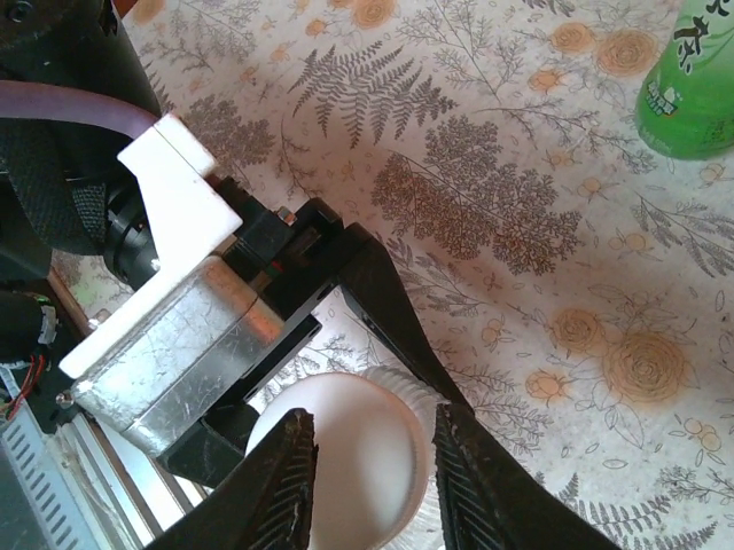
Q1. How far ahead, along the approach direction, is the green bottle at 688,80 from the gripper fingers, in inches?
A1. About 7.0in.

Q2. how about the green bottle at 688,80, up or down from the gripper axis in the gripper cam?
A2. Up.

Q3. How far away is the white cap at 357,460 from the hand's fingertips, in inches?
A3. About 0.3in.

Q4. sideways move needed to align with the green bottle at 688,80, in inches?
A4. Right 6.4in.

